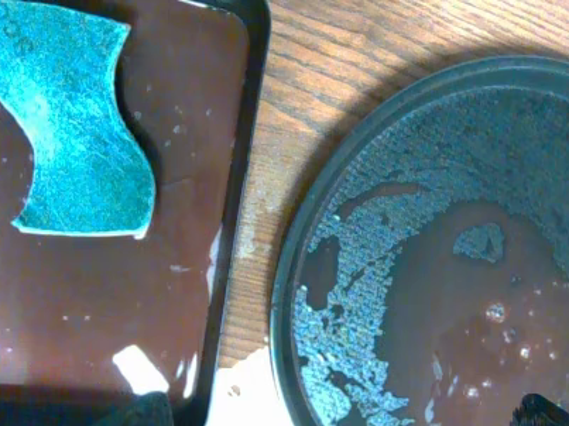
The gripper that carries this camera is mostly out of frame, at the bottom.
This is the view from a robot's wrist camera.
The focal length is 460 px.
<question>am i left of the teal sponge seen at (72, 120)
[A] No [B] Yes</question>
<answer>[A] No</answer>
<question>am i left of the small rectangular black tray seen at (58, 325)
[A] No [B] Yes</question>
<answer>[A] No</answer>
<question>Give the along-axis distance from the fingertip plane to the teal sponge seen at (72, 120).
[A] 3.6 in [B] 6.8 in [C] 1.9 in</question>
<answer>[B] 6.8 in</answer>
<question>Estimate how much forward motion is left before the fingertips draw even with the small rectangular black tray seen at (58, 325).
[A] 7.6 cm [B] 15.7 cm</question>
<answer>[B] 15.7 cm</answer>
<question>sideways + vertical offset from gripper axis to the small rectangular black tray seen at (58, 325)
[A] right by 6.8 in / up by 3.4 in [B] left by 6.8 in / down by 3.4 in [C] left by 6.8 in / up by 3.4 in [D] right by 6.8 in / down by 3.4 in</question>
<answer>[B] left by 6.8 in / down by 3.4 in</answer>
